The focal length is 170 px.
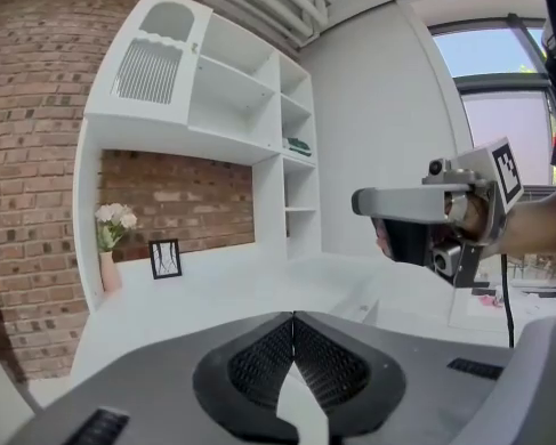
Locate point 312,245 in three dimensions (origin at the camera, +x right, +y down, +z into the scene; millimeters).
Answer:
(211, 146, 1045)

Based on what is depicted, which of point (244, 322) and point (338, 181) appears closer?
point (244, 322)

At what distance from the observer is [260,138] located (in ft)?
2.761

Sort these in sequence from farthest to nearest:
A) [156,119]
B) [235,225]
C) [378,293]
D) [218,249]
[235,225] > [218,249] > [378,293] > [156,119]

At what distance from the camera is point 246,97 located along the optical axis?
2.571 feet

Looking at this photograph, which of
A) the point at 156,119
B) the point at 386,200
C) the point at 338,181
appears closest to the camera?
the point at 386,200

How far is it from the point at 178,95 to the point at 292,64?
0.812 m

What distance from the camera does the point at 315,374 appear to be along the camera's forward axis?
77mm

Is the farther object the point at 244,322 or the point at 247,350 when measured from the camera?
the point at 244,322

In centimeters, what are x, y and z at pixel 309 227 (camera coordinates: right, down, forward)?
(19.7, 3.2, 105.0)

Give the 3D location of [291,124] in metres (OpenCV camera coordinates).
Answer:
(0.084, -0.653, 1.058)

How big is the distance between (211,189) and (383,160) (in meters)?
1.031

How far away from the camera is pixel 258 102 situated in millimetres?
822

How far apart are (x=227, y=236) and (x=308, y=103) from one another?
0.974 m

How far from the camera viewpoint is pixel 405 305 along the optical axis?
2.708 ft

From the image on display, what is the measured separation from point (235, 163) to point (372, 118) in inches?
37.21

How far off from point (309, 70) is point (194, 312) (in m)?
1.925

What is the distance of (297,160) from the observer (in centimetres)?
85.8

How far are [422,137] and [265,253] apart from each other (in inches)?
44.93

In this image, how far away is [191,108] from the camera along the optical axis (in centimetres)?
70.4

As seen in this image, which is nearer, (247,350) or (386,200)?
(247,350)

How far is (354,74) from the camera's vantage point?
993 millimetres

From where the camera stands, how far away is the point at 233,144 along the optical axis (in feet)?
2.137
